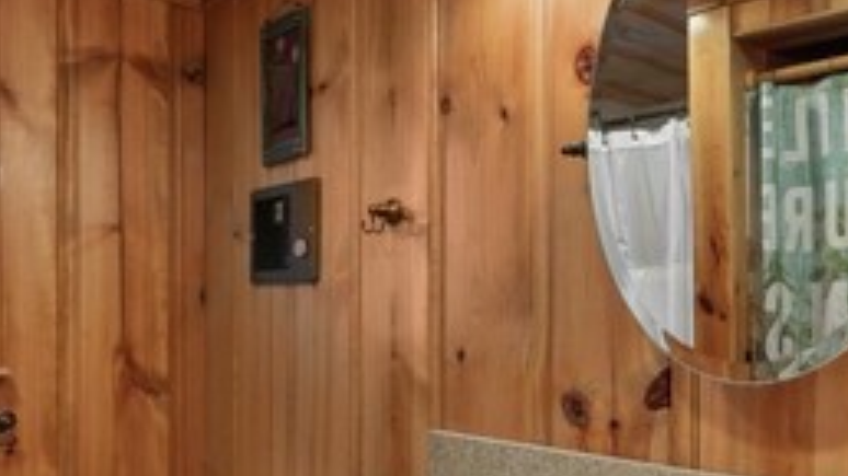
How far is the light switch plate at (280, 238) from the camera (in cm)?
194.0
